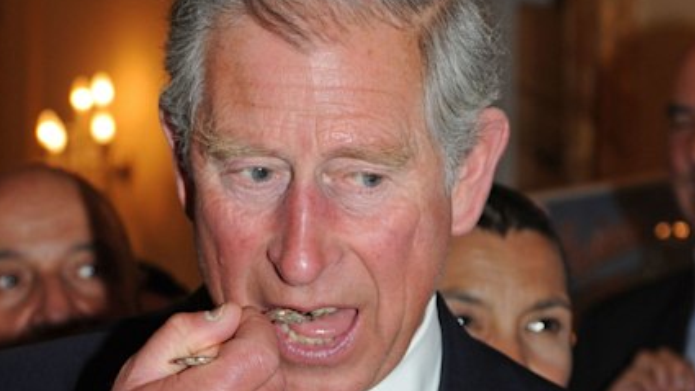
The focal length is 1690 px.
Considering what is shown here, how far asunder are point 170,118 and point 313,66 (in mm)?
278

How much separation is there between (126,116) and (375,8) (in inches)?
374

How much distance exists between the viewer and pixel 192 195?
7.02 ft

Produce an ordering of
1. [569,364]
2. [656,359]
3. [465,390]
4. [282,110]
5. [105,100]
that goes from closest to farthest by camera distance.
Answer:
[282,110] → [465,390] → [569,364] → [656,359] → [105,100]

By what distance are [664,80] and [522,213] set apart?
15.2 ft

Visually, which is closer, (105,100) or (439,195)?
(439,195)

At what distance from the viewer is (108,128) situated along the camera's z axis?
10780mm

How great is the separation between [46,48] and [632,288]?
814cm

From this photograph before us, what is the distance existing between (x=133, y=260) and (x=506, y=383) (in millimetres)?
1243

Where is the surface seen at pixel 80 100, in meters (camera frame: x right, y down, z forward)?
(-1.75, -0.62, 11.02)

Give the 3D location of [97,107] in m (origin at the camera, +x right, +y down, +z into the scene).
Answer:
(-1.63, -0.58, 10.97)

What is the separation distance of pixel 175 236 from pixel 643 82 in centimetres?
439

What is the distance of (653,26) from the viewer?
7.61 metres

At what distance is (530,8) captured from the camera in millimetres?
9818

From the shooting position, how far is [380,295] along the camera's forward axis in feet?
6.55

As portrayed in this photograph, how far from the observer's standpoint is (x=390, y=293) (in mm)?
2009

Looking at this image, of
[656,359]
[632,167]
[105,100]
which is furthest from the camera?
[105,100]

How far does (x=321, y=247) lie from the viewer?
1.92m

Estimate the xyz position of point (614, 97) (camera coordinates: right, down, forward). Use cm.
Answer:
(121, -45, 771)

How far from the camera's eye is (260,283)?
6.41 ft

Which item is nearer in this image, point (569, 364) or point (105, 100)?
point (569, 364)

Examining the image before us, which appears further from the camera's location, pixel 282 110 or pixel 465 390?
pixel 465 390

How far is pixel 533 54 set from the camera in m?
9.68
